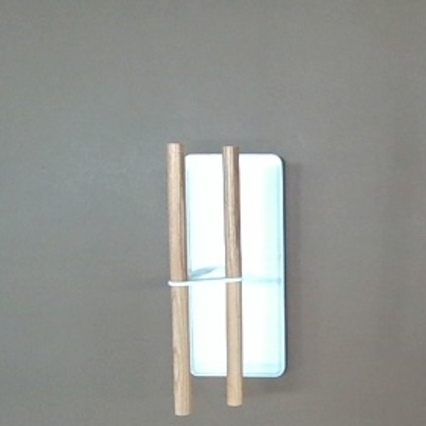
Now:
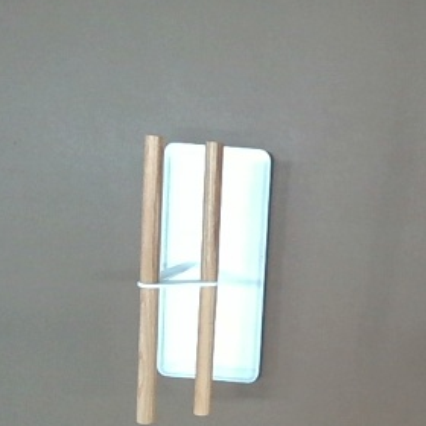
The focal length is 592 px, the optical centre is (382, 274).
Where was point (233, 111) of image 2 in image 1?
[244, 121]
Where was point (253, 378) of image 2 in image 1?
[279, 372]
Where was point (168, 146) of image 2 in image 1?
[187, 155]
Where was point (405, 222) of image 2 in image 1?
[413, 212]
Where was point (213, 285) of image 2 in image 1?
[238, 280]
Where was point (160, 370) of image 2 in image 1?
[192, 365]
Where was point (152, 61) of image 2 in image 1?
[166, 80]
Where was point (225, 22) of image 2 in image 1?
[231, 38]
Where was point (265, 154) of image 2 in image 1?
[277, 158]
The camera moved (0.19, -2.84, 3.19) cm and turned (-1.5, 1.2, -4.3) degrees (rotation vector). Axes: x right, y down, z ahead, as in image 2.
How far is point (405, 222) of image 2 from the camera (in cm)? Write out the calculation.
Same point in image 1: (413, 212)
Lens distortion: small
Without the rotation = (413, 212) rotated by (1.5, -1.2, 4.3) degrees = (406, 198)
Parallax in y = 198 − 222 = -24 px
Pixels from centre = 198 − 274 = -76 px
Depth = (focal length × move down − pixels from centre × move ahead) / parallax = (592 × (-2.84) − (-76) × 3.19) / (-24) = (-1681.28 − (-242.44)) / (-24) = -1438.84 / (-24) = 60.0 cm
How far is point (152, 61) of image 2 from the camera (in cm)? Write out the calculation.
Same point in image 1: (166, 80)
Lens distortion: small
Without the rotation = (166, 80) rotated by (1.5, -1.2, 4.3) degrees = (166, 45)
Parallax in y = 45 − 61 = -16 px
Pixels from centre = 45 − 274 = -229 px
Depth = (focal length × move down − pixels from centre × move ahead) / parallax = (592 × (-2.84) − (-229) × 3.19) / (-16) = (-1681.28 − (-730.51)) / (-16) = -950.77 / (-16) = 59.4 cm
